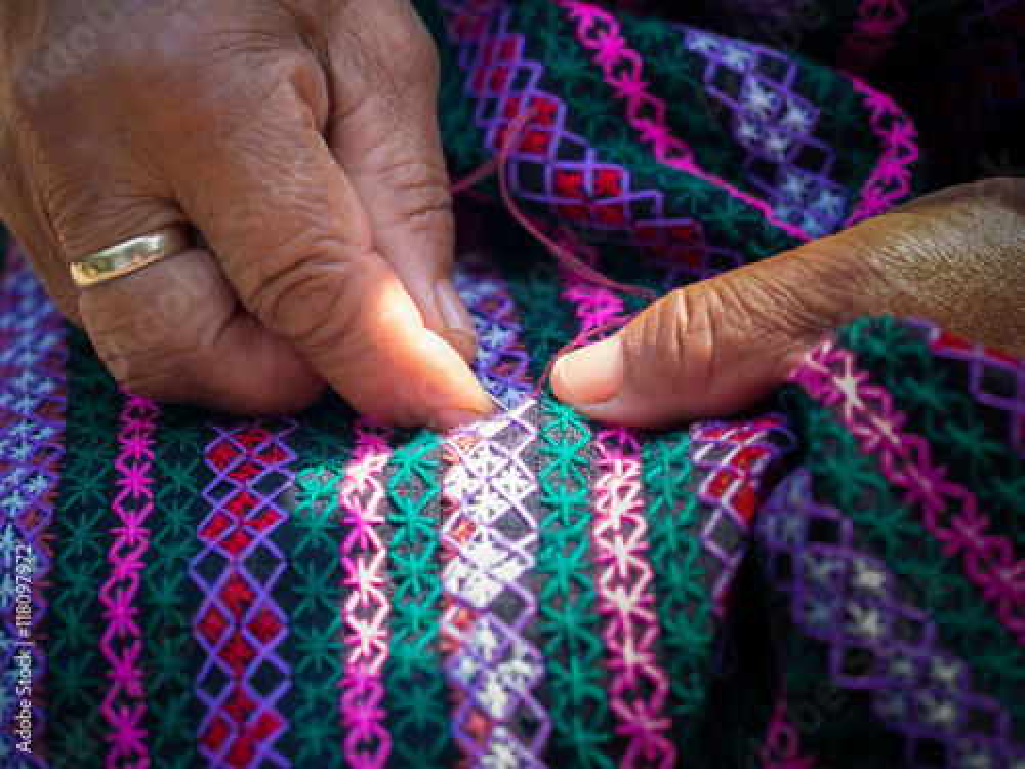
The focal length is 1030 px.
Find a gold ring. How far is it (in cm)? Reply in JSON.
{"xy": [132, 255], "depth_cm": 15.6}
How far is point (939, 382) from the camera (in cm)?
12.4
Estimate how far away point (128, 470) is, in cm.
14.6
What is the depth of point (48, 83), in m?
0.15
